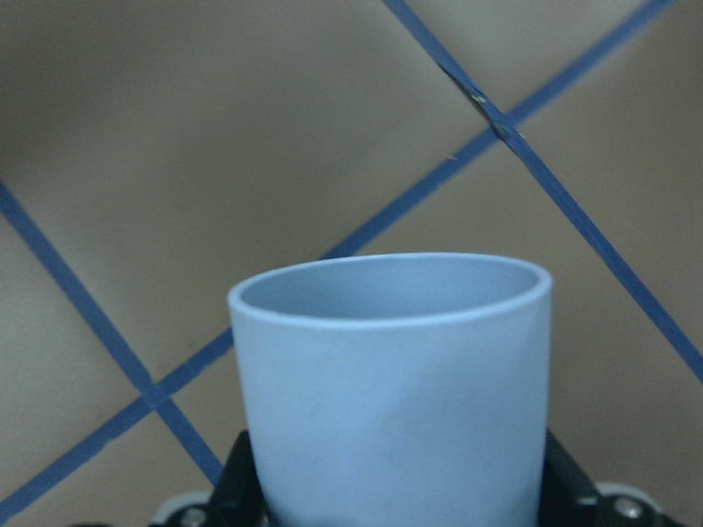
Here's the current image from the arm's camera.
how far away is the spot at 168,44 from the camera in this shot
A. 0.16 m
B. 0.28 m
B
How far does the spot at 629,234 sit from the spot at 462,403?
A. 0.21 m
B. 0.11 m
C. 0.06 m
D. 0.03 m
A
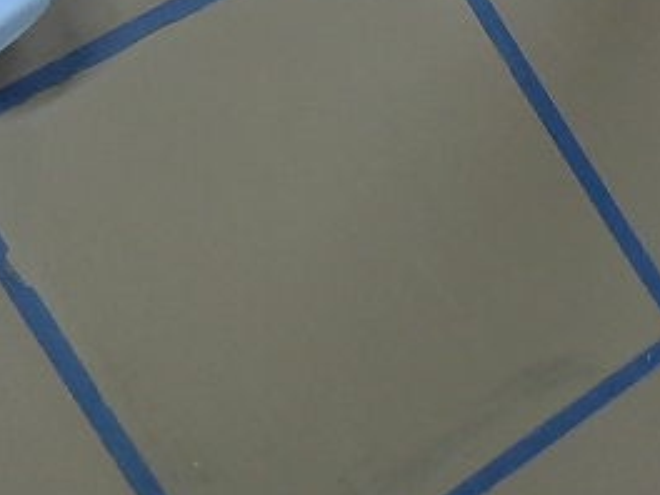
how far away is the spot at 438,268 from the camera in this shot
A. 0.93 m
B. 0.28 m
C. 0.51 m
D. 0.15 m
C
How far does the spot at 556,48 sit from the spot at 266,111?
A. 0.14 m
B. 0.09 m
A
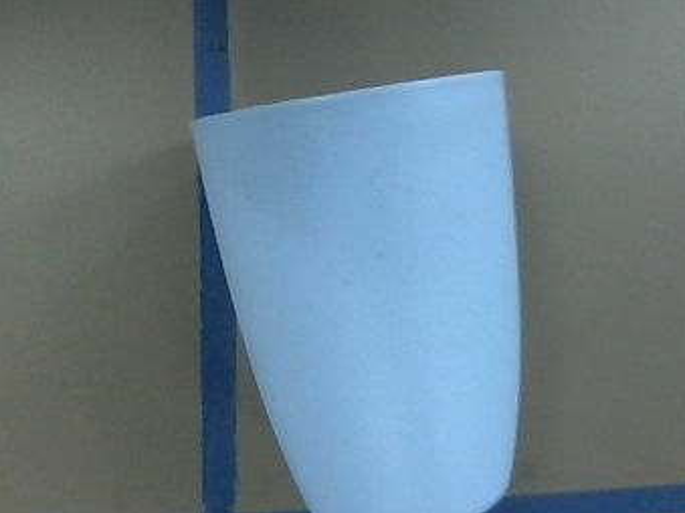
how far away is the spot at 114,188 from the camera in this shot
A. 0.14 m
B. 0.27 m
B
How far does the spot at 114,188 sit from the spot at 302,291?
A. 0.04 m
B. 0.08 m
B
